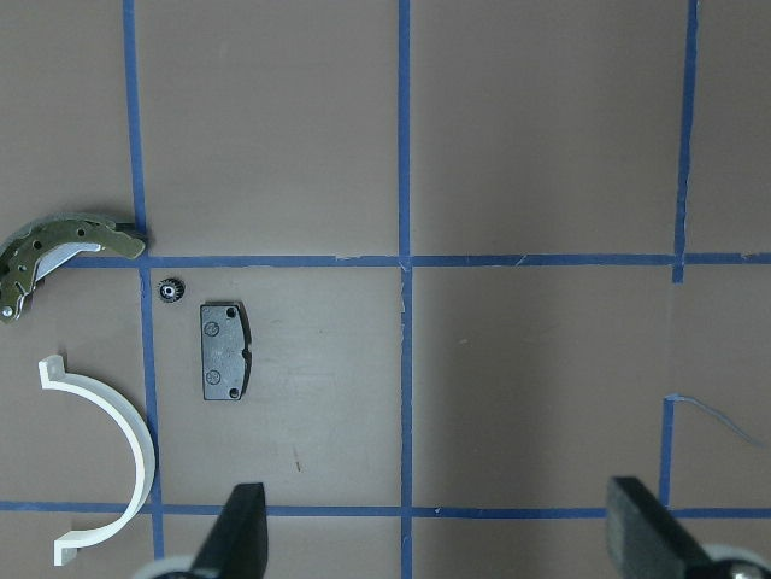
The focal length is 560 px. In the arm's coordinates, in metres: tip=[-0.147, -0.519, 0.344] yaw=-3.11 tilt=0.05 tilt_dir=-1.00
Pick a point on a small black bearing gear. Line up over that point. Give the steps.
Small black bearing gear: at (170, 288)
Where the gripper would land: (414, 326)
Error right in the picture ≈ -0.221 m
Error up in the picture ≈ 0.039 m
Picture right, in the arm's axes = (cos(yaw), sin(yaw)) = (cos(-3.11), sin(-3.11)) = (-1.000, -0.032)
Picture up, in the arm's axes = (-sin(yaw), cos(yaw)) = (0.032, -1.000)
Move = error right × picture right + error up × picture up = -0.221 × (-1.000, -0.032) + 0.039 × (0.032, -1.000) = (0.222, -0.032) m
Goal = tip + move = (-0.147, -0.519) + (0.222, -0.032) = (0.075, -0.551) m
Length of the move = √(0.222² + (-0.032)²) = 0.224 m
Lined up before moving (within 0.02 m)? 0.224 ≥ 0.02, so no
